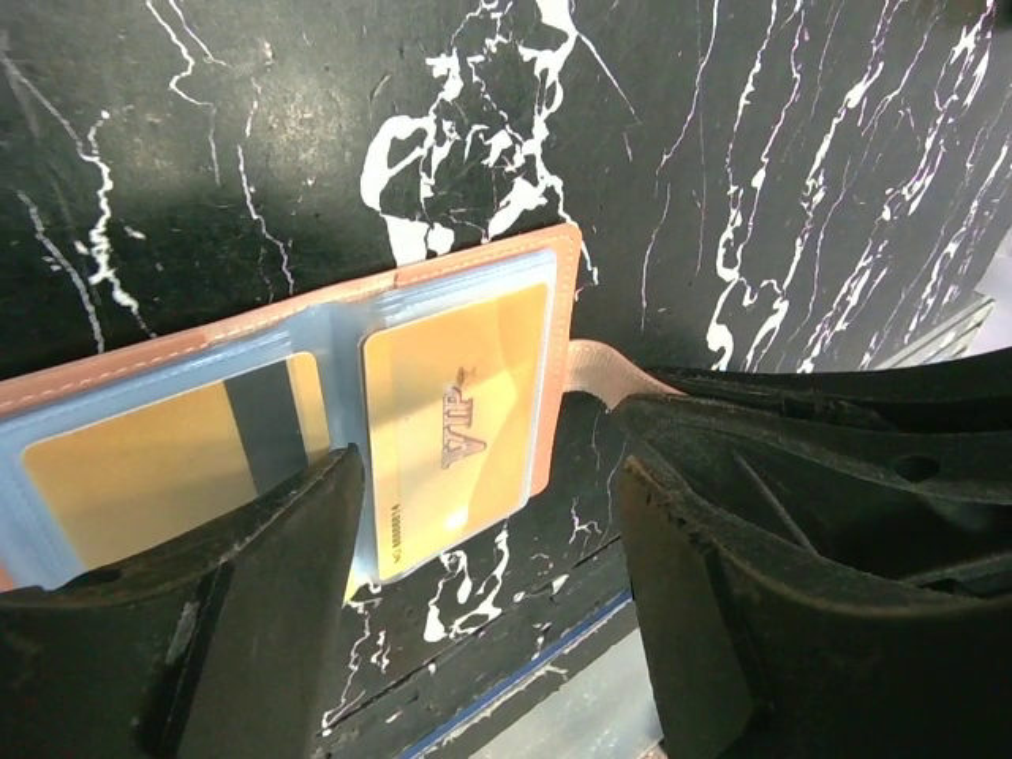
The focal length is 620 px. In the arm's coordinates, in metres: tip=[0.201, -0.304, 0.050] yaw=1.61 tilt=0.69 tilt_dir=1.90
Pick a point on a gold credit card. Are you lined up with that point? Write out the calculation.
Gold credit card: at (451, 375)
Where the gripper would land if it went straight down: (438, 416)
Gap right in the image ≈ 0.004 m
Gap up in the image ≈ 0.012 m
Image right, in the arm's axes = (cos(yaw), sin(yaw)) = (cos(1.61), sin(1.61)) = (-0.039, 0.999)
Image up, in the arm's axes = (-sin(yaw), cos(yaw)) = (-0.999, -0.039)
Move = gap right * image right + gap up * image up = 0.004 * (-0.039, 0.999) + 0.012 * (-0.999, -0.039) = (-0.012, 0.004) m
Target = tip + move = (0.201, -0.304) + (-0.012, 0.004) = (0.189, -0.300) m
Distance to move = sqrt((-0.012)^2 + 0.004^2) = 0.013 m
Lined up (within 0.02 m)? 0.013 < 0.02, so yes
